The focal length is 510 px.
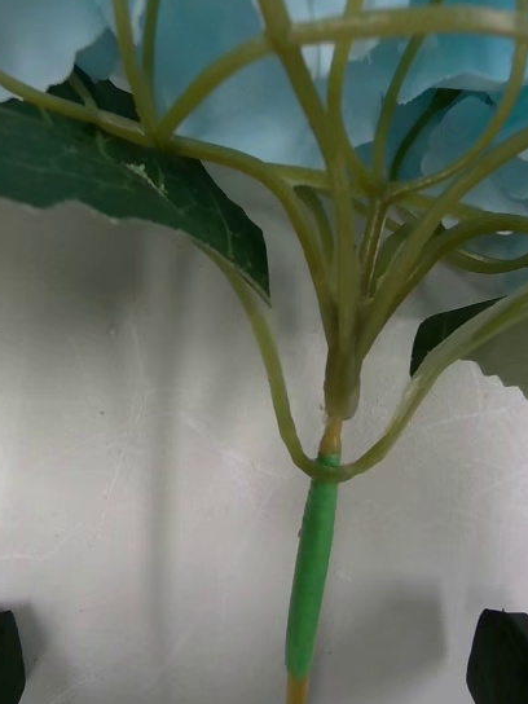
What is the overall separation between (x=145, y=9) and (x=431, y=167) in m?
0.056

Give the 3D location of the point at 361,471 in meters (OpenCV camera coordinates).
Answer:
(0.019, 0.024, 0.099)

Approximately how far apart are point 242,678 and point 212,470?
0.048m

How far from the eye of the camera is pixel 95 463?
0.099 meters

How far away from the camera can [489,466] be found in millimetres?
110

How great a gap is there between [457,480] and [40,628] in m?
0.093

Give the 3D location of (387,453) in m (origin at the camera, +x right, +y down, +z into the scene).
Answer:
(0.026, 0.021, 0.106)

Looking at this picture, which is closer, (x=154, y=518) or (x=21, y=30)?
(x=21, y=30)

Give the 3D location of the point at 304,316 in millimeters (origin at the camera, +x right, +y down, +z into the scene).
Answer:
(8, -7, 102)

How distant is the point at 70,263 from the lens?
0.096 meters

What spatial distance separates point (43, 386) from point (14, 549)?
3.4 cm

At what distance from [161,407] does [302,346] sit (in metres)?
0.031

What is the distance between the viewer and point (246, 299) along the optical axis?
9.9cm

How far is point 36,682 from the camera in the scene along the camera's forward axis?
101 millimetres

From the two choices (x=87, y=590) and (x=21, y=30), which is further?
(x=87, y=590)

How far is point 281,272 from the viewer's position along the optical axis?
0.332 ft

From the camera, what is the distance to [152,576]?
0.335ft

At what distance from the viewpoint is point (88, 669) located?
0.102 metres

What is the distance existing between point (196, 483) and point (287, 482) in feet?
0.062

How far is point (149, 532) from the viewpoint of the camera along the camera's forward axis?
0.101m
